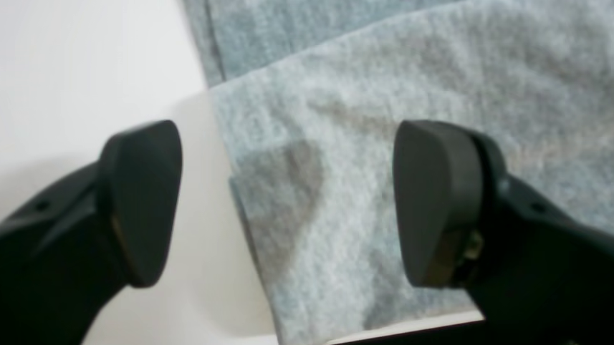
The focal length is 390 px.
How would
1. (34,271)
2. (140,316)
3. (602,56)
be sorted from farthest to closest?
(140,316) → (602,56) → (34,271)

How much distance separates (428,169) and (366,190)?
0.237 feet

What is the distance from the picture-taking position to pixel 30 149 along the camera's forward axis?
17.7cm

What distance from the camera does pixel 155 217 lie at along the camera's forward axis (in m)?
0.09

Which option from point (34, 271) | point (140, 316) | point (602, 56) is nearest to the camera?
point (34, 271)

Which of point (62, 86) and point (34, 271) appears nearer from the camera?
point (34, 271)

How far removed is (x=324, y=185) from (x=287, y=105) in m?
0.04

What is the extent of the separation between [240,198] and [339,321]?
6.8 cm

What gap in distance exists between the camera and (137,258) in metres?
0.08

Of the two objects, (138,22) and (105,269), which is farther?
(138,22)

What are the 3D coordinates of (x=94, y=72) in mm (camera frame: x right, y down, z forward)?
(-91, -43, 164)

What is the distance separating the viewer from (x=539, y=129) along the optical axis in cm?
14.4

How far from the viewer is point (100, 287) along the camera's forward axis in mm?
78

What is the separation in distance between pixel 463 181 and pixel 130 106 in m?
0.14

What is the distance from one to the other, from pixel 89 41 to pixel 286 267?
0.13 m

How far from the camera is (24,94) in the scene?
0.560 ft

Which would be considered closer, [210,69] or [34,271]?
[34,271]

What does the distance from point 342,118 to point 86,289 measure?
10.1 cm

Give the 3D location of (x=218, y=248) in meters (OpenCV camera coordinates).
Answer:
(-0.040, 0.034, 0.175)

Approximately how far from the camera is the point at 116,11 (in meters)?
0.16

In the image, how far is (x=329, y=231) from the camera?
16.0 centimetres

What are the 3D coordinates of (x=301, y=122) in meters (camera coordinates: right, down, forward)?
(-0.002, -0.019, 0.146)

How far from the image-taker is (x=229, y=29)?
154 millimetres
